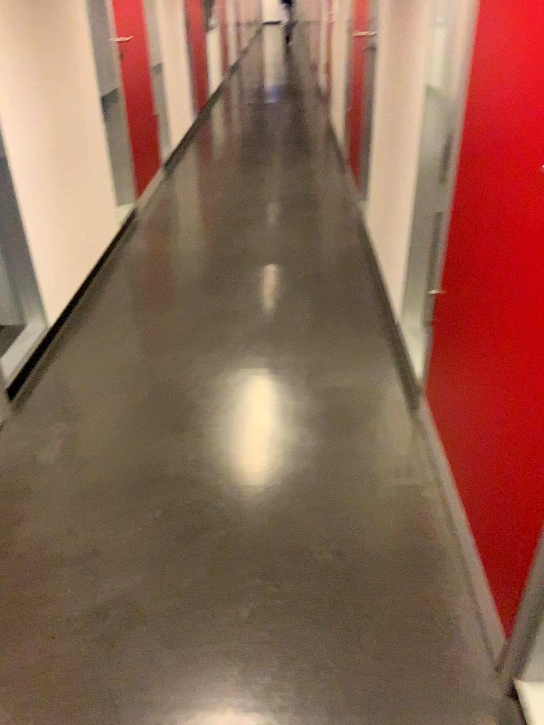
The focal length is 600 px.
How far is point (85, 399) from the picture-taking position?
231cm

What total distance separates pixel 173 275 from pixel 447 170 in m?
1.94

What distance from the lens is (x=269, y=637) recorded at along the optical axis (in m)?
1.44

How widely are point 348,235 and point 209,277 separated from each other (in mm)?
1015

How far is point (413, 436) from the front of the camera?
2.06 m

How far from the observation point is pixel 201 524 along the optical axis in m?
1.76

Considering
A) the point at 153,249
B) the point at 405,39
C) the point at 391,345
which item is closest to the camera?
the point at 405,39

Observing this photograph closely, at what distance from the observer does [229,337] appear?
107 inches

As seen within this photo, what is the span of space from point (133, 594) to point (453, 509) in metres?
0.87

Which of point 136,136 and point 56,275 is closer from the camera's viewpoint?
point 56,275

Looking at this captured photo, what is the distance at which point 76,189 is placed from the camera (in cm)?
304

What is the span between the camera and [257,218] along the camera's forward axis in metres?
4.14

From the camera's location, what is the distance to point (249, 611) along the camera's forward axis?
1.50 metres

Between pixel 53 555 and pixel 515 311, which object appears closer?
pixel 515 311

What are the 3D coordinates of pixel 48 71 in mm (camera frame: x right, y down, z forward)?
(-984, -1255, 2672)

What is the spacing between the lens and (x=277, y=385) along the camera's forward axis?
7.82 ft

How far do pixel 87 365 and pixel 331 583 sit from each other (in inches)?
56.3

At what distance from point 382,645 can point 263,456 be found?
745mm

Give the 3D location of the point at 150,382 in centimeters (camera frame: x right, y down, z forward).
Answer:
(-48, 11, 241)

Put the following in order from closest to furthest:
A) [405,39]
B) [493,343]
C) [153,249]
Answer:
1. [493,343]
2. [405,39]
3. [153,249]

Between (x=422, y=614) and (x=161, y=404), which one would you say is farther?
(x=161, y=404)

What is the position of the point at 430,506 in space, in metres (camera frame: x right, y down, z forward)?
(0.47, 0.45, 1.78)

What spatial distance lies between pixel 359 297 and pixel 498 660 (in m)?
1.98
